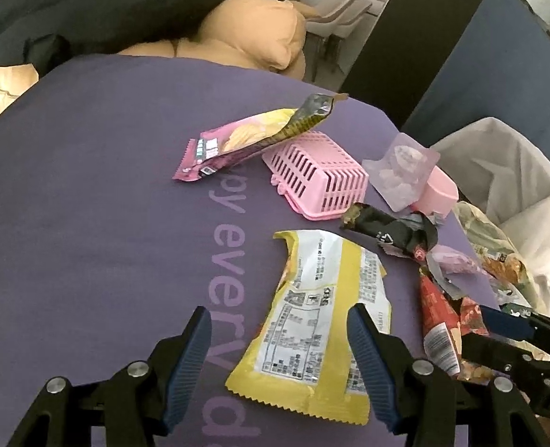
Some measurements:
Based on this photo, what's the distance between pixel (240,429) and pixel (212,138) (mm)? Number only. 202
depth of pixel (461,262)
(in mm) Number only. 208
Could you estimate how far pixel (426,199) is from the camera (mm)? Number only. 257
